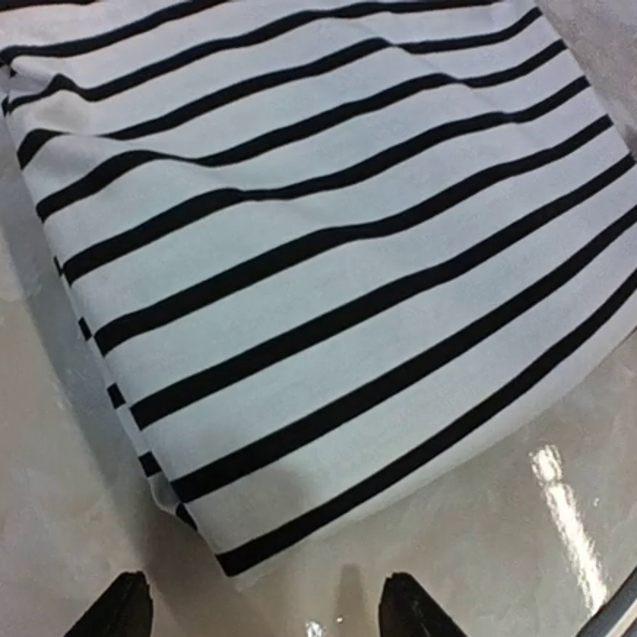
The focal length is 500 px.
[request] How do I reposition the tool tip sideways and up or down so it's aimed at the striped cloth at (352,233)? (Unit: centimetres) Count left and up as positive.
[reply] (-2.2, +6.1)
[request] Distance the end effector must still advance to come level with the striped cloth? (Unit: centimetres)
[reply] 5.9
